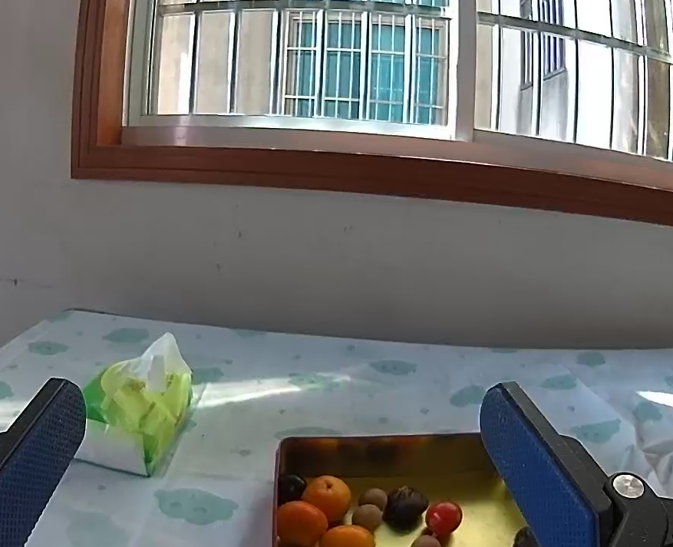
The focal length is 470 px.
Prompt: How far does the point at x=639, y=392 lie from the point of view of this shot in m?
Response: The depth is 0.580m.

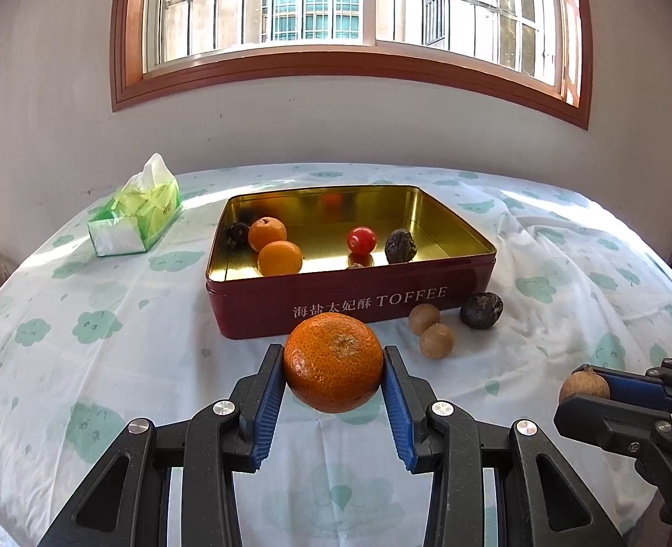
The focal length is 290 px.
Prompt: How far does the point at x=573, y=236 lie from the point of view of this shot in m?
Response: The depth is 0.387m.

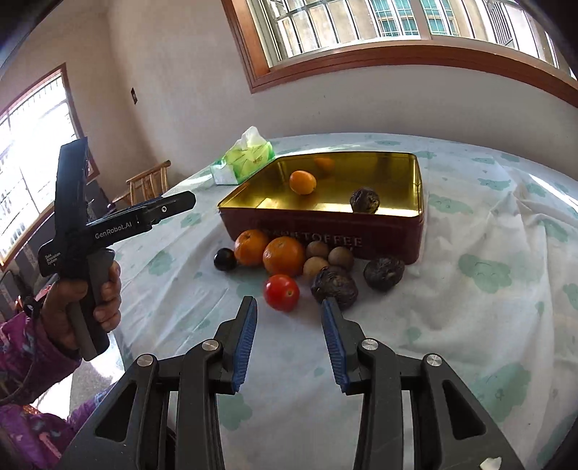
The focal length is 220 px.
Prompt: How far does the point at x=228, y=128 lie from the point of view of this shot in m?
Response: The depth is 1.106m.

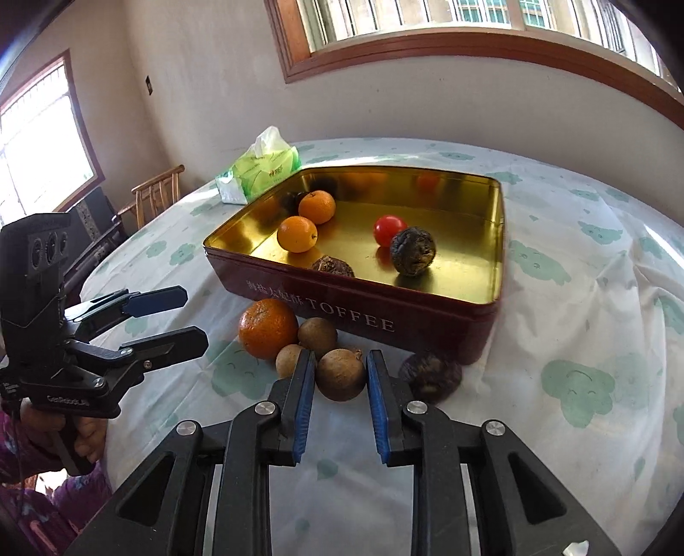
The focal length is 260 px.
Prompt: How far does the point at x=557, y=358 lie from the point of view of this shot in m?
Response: The depth is 0.120m.

